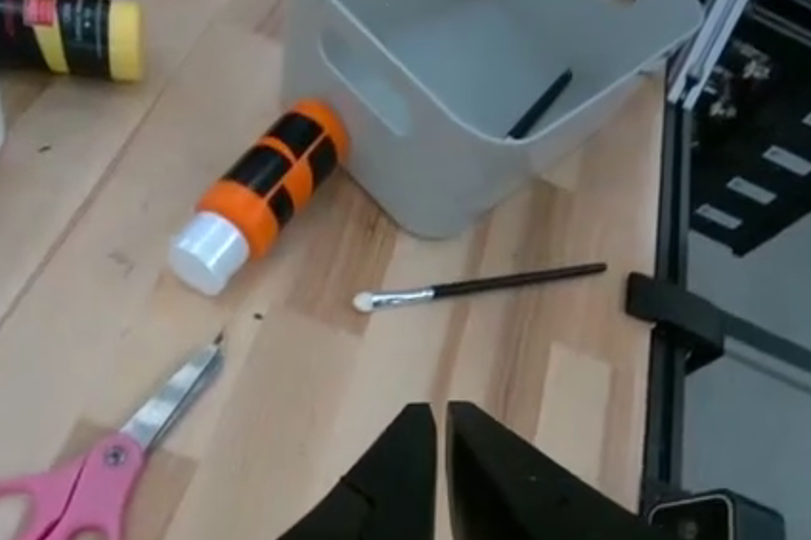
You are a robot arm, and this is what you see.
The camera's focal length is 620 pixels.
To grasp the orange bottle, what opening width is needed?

Just about 32 mm.

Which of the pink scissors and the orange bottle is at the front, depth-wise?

I'd say the pink scissors.

